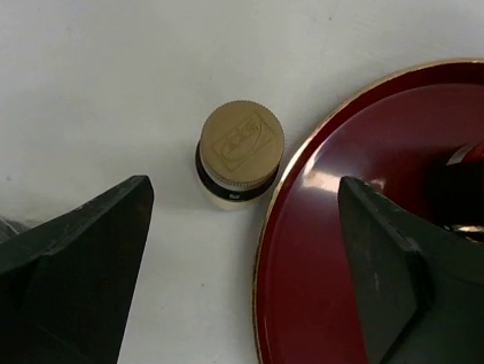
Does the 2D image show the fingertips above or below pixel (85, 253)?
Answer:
above
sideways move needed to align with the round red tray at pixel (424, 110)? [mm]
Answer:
119 millimeters right
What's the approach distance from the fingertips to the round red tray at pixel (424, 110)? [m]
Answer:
0.126 meters
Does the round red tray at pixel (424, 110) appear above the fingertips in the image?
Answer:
yes
